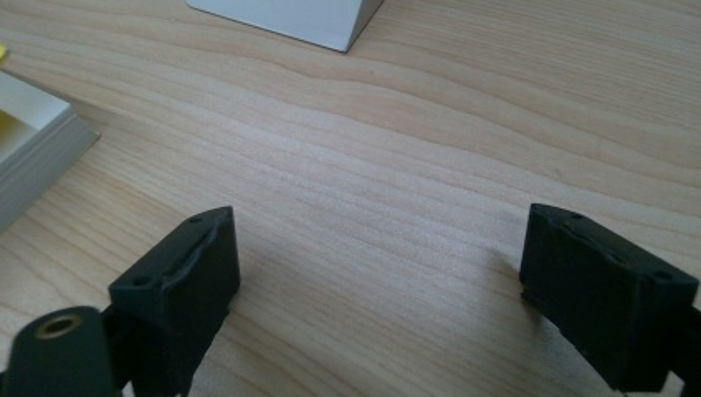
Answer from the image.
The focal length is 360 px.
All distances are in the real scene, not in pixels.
[request] Please give distance of the spot at pixel (263,351) from the spot at pixel (612,197).
[reply] 5 in
[request] The spot at pixel (263,351) vs the spot at pixel (262,86), which is nearer the lens?
[reply] the spot at pixel (263,351)
[request] Kindly provide the distance between the spot at pixel (356,200) and the spot at pixel (491,182).
[reply] 2 in
[request] What is the depth value of the spot at pixel (491,182)?
[reply] 5 in
[request] Need depth of the spot at pixel (612,197) from the camera.
[reply] 4 in
[request] In this picture, how far from the camera is the spot at pixel (356,200)?
[reply] 4 in
[request] Depth of the spot at pixel (508,123) from the viewer?
[reply] 5 in
